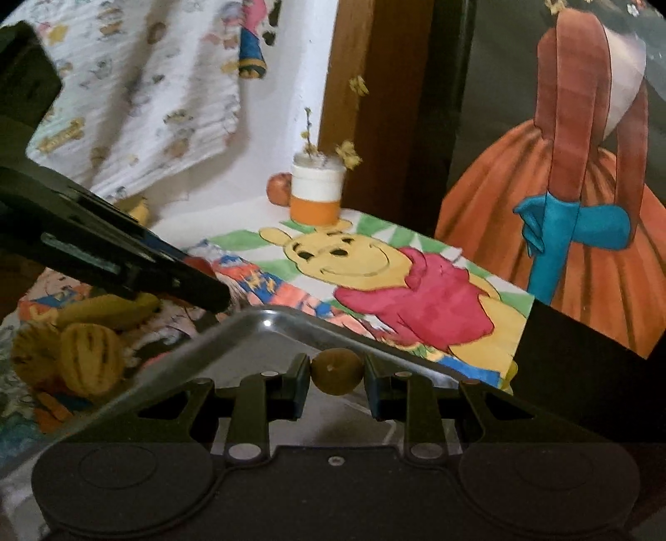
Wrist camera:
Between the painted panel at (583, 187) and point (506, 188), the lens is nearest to the painted panel at (583, 187).
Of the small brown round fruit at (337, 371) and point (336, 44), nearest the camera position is the small brown round fruit at (337, 371).
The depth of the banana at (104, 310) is 20.0 cm.
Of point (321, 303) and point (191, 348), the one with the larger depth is point (321, 303).
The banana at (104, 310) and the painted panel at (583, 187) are 71.5 cm apart.
